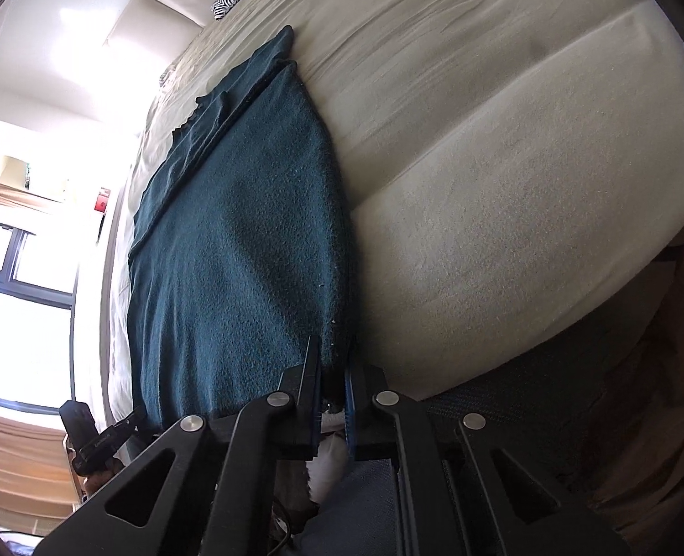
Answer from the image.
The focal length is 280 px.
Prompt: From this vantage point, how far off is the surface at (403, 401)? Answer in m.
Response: 0.078m.

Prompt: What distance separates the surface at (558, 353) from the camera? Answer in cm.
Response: 8.6cm.

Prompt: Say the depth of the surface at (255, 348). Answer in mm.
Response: 183mm.

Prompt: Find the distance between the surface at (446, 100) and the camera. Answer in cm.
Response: 13.8cm.

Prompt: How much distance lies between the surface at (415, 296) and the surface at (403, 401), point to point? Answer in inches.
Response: 2.3in.

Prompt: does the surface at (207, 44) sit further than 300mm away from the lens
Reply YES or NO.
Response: YES.

